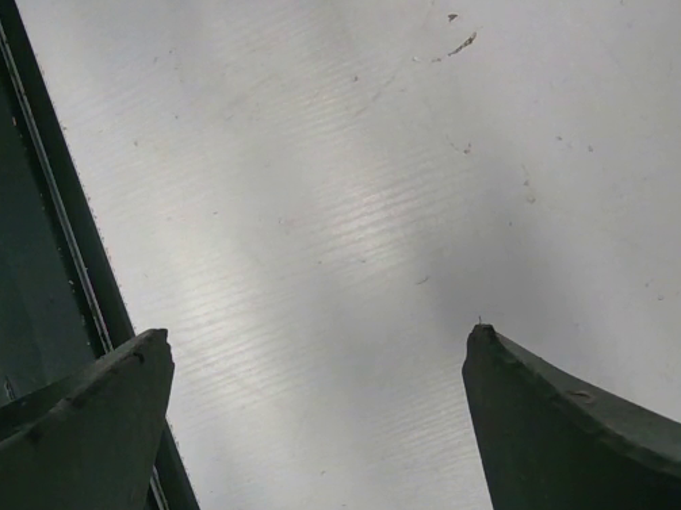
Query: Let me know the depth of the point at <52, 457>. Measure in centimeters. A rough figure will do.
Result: around 8 centimeters
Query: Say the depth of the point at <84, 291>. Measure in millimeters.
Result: around 347 millimeters
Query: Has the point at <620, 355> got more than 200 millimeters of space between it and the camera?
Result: yes
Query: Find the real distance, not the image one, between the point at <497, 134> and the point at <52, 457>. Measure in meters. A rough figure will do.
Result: around 0.28 meters
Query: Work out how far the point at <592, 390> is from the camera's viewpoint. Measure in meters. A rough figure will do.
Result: around 0.10 meters
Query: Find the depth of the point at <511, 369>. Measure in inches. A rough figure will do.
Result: around 5 inches
